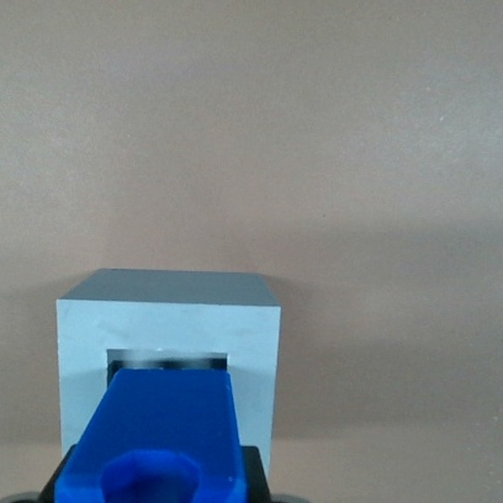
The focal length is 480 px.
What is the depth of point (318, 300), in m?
0.271
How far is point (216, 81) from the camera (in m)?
0.246
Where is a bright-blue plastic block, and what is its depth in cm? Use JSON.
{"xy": [152, 483], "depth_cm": 12.9}
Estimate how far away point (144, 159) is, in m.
0.254
